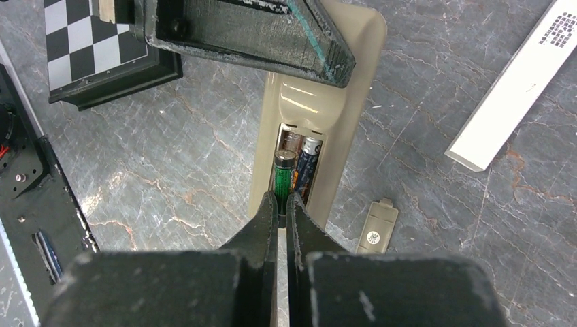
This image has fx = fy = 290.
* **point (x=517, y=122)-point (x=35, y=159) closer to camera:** point (x=517, y=122)
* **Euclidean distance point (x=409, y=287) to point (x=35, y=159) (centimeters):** 48.2
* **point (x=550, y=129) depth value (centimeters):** 23.1
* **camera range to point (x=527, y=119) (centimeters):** 23.6
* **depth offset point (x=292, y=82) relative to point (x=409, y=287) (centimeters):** 10.1
